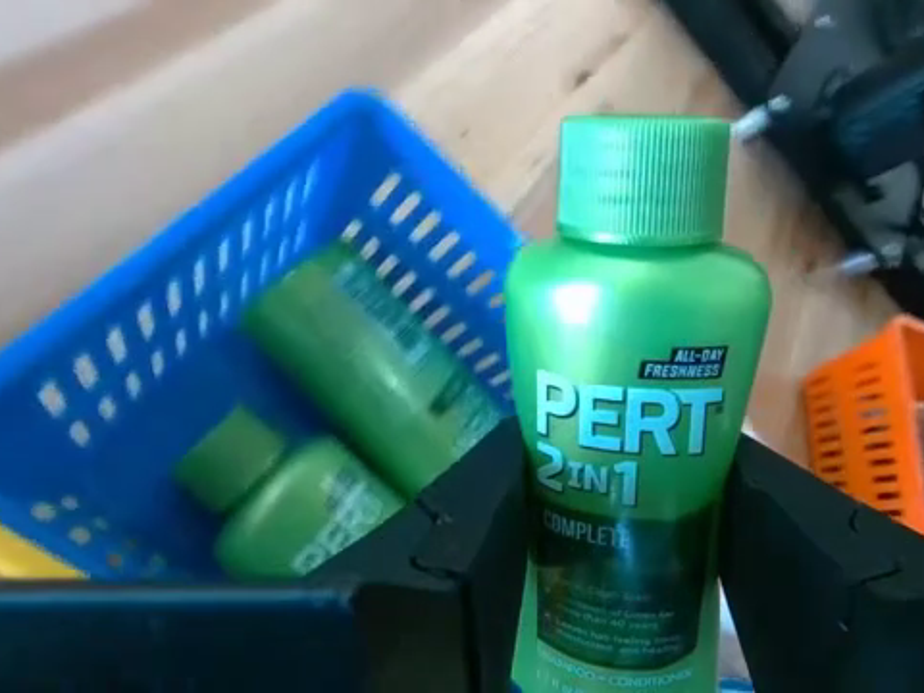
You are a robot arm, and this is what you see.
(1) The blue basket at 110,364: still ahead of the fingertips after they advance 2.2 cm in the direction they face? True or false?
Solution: false
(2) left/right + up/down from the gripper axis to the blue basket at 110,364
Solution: 9.3 cm to the left, 1.4 cm up
